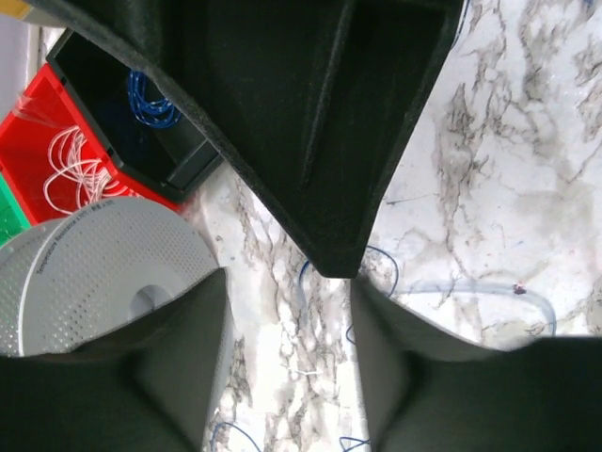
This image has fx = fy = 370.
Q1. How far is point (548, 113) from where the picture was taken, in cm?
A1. about 27.8 cm

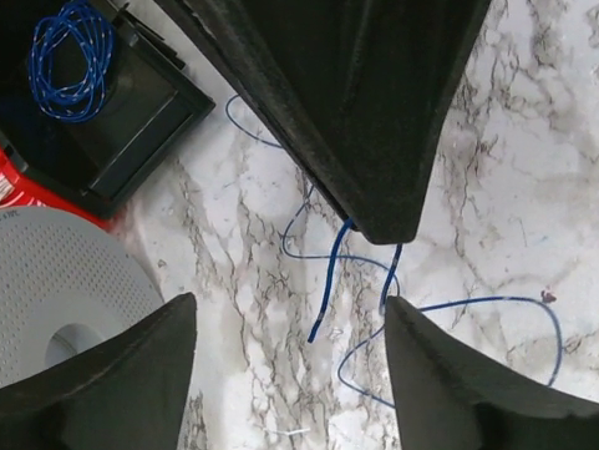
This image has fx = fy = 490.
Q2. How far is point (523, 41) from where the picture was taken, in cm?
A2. about 31.4 cm

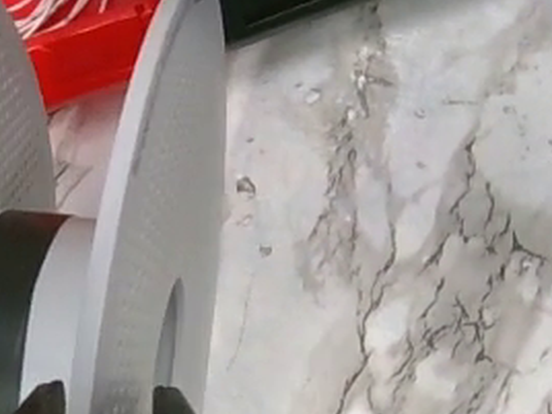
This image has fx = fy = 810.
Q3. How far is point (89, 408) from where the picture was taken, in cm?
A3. about 11.2 cm

